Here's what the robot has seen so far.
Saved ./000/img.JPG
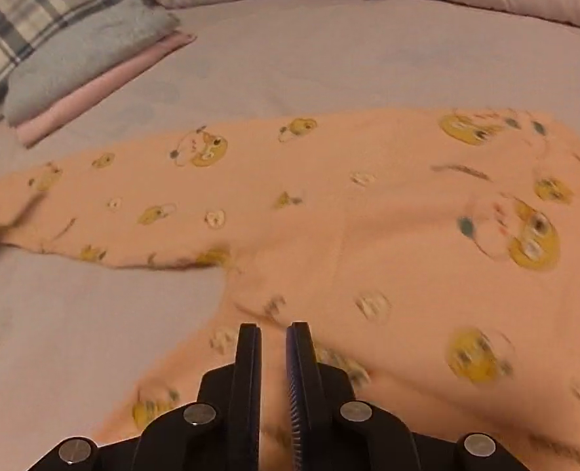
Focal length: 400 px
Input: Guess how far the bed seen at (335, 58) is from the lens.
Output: 14.3 inches
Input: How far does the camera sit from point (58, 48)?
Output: 18.3 inches
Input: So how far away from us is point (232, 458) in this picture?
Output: 2.7 inches
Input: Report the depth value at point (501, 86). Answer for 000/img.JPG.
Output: 10.8 inches
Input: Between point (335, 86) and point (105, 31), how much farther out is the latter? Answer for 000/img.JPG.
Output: 4.8 inches
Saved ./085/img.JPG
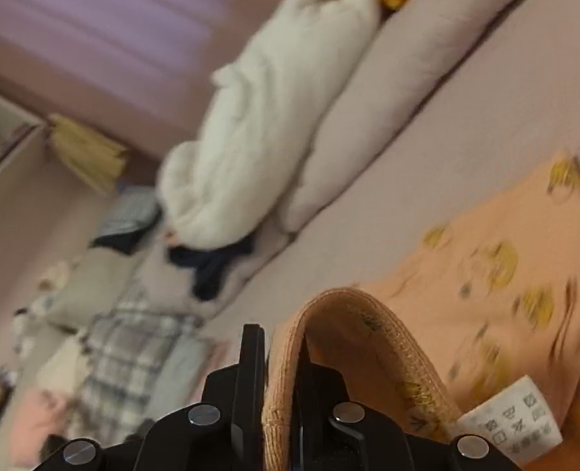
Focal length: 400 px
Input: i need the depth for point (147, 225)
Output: 56.9 inches
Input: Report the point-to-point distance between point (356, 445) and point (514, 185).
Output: 8.0 inches
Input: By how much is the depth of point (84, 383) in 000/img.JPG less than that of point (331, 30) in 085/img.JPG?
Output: 12.7 inches
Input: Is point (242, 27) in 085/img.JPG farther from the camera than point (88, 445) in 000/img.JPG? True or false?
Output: true
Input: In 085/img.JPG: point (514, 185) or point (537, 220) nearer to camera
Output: point (537, 220)
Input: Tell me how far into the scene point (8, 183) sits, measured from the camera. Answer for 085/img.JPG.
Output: 57.1 inches
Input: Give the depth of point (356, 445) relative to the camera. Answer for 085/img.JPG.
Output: 2.8 inches
